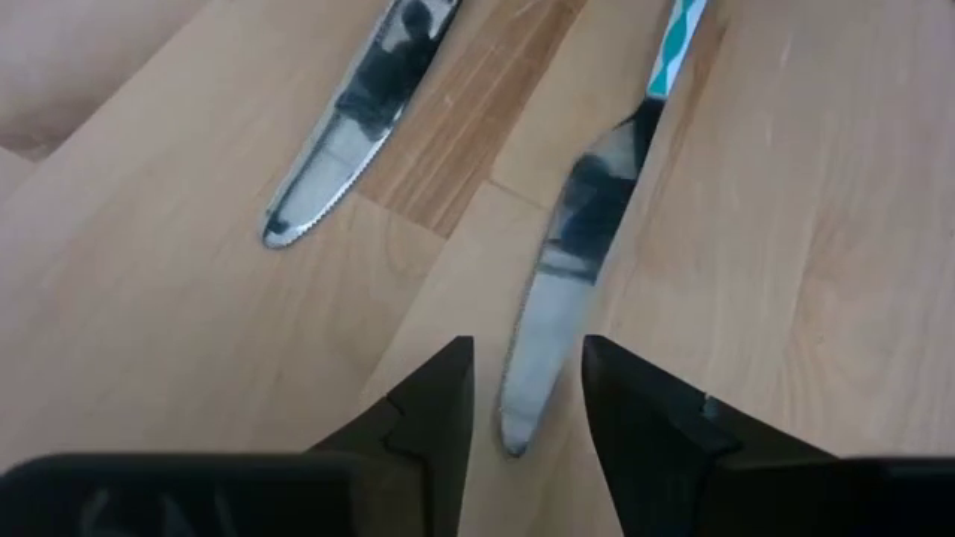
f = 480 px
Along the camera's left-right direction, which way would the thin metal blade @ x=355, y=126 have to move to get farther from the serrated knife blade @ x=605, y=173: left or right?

Left

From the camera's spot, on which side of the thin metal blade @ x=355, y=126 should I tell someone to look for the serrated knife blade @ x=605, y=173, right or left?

Right

